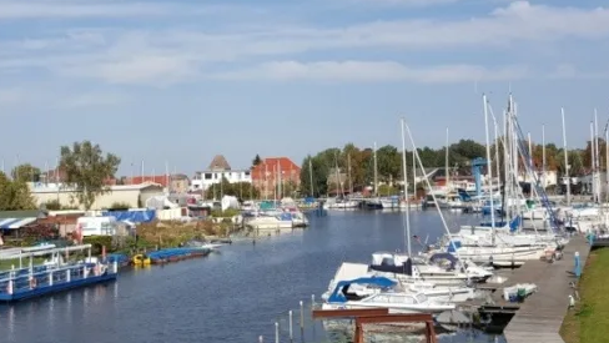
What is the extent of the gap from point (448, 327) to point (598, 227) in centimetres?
3692

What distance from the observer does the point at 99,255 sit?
70.6m

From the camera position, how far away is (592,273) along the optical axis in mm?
47671

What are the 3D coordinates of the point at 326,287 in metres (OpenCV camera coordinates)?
(1.27, 6.87, 54.49)

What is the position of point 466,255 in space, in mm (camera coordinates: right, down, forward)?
(9958, 5199, 57879)

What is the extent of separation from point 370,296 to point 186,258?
38347mm

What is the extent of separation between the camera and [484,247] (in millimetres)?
59003

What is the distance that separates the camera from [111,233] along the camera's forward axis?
7589 centimetres

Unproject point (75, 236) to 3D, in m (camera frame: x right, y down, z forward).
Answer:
(-19.46, 5.51, 76.93)

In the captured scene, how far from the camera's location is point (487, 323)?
3972 centimetres

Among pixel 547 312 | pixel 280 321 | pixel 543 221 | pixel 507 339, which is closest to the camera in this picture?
pixel 507 339

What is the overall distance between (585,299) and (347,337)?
384 inches

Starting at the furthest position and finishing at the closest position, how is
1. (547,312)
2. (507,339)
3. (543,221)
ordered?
1. (543,221)
2. (547,312)
3. (507,339)

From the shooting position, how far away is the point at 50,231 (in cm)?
7750

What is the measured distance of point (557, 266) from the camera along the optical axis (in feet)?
167

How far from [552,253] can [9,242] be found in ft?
135

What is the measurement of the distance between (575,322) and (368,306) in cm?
823

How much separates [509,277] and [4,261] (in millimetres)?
34469

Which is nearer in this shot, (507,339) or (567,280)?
(507,339)

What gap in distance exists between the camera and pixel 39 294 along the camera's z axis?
5211 centimetres

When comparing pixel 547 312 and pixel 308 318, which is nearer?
pixel 547 312

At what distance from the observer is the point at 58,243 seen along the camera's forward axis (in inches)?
2700

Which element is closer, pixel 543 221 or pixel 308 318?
pixel 308 318
